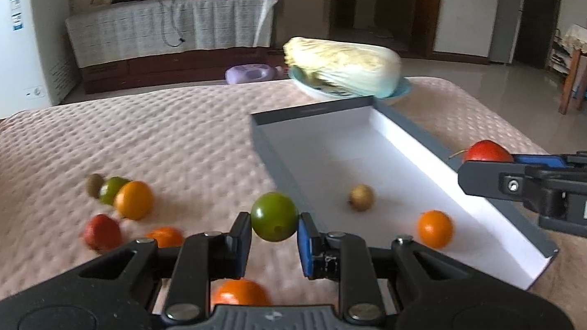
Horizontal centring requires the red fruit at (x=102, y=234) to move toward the right.
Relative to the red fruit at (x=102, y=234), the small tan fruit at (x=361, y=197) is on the right in the image.
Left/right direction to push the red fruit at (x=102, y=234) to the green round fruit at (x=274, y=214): right.
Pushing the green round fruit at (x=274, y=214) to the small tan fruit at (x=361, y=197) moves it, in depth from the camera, farther
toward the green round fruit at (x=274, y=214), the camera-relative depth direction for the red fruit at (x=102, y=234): closer
